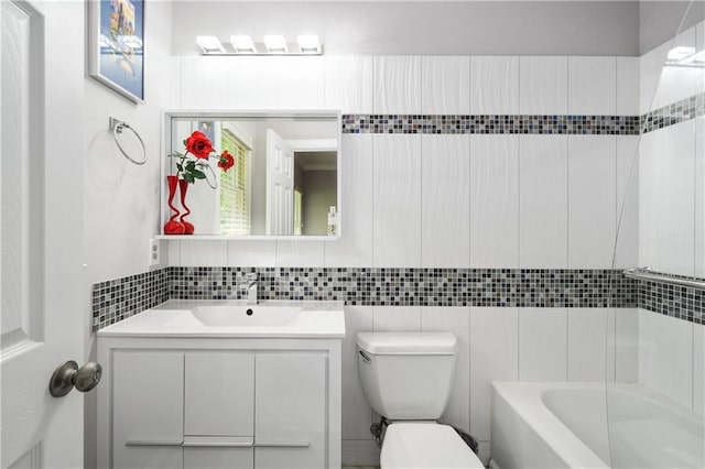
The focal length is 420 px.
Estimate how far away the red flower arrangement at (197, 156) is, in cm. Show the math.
Edge pixels: (176, 175), (211, 141)
True size ≈ 24.0 cm
Size in pixels = √((211 − 176)² + (175 − 141)²) = 49 px
Distance from the camera = focal length × true size / size in pixels = 420 × 24.0 / 49 = 205.7 cm
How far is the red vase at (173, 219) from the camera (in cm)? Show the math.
Edge pixels: (174, 175), (174, 235)
True size ≈ 30.1 cm
Size in pixels = 235 − 175 = 60 px
Distance from the camera = focal length × true size / size in pixels = 420 × 30.1 / 60 = 210.7 cm
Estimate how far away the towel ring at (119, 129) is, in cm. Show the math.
Edge pixels: (110, 116), (144, 164)
True size ≈ 23.6 cm
Size in pixels = √((144 − 110)² + (164 − 116)²) = 59 px
Distance from the camera = focal length × true size / size in pixels = 420 × 23.6 / 59 = 168.0 cm
